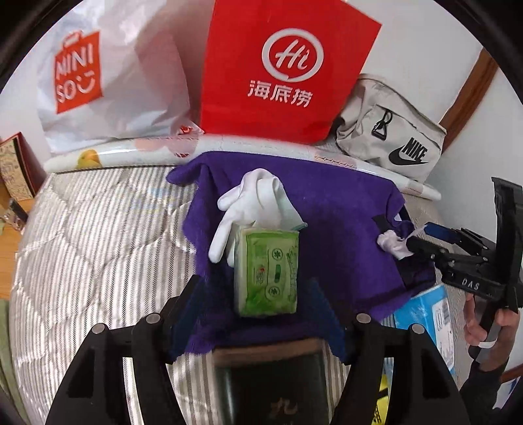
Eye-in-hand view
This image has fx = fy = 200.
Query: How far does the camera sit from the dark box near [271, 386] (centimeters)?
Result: 10.0 cm
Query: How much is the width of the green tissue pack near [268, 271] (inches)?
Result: 2.1 in
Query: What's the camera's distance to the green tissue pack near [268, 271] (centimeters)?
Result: 15.5 cm
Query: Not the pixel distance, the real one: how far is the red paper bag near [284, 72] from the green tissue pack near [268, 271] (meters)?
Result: 0.256 m
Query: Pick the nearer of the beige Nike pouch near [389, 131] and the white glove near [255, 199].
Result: the white glove
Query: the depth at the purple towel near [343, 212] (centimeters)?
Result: 27.2 cm
